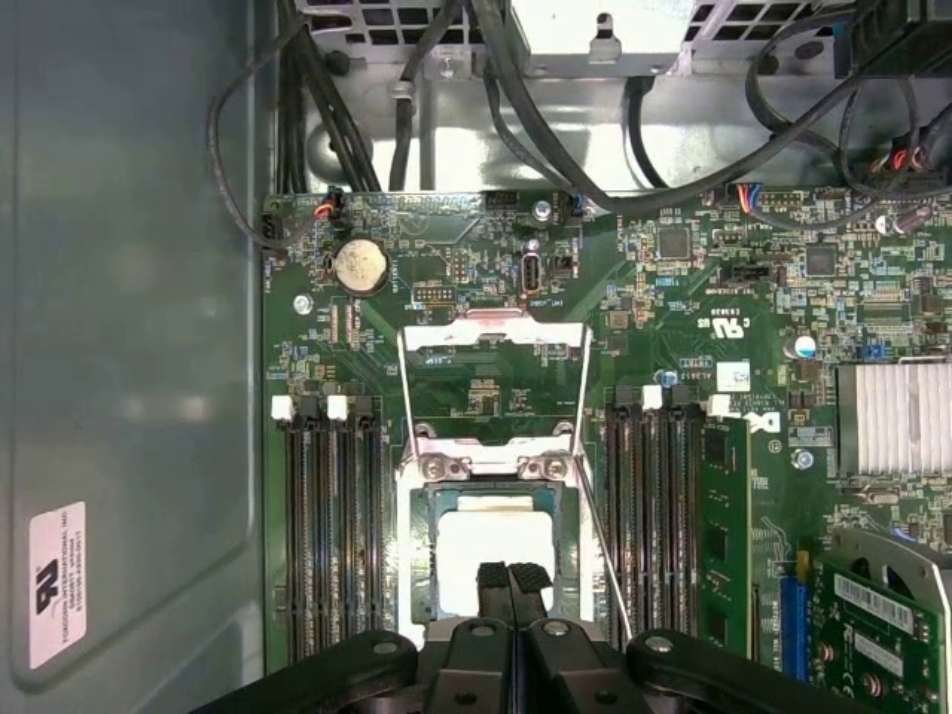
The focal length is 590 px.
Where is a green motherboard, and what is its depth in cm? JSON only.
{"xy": [719, 320], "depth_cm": 23.1}
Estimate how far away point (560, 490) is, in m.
0.23
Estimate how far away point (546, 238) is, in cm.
23.3
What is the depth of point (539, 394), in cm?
23.1
